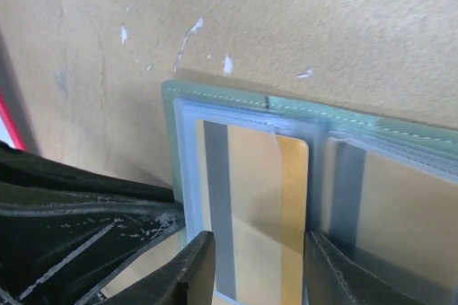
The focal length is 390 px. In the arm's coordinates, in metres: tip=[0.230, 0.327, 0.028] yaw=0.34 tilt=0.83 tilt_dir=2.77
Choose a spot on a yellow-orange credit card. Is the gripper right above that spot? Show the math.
Yellow-orange credit card: at (256, 205)
Where the gripper would land: (276, 228)
Error right in the image ≈ -0.009 m
Error up in the image ≈ 0.007 m
Image right, in the arm's axes = (cos(yaw), sin(yaw)) = (cos(0.34), sin(0.34)) = (0.943, 0.333)
Image up, in the arm's axes = (-sin(yaw), cos(yaw)) = (-0.333, 0.943)
Move = error right · image right + error up · image up = -0.009 · (0.943, 0.333) + 0.007 · (-0.333, 0.943) = (-0.011, 0.004) m
New position = tip + move = (0.230, 0.327) + (-0.011, 0.004) = (0.219, 0.331) m
Length of the move = √((-0.011)² + 0.004²) = 0.012 m
Lined up (within 0.02 m)? 0.012 < 0.02, so yes
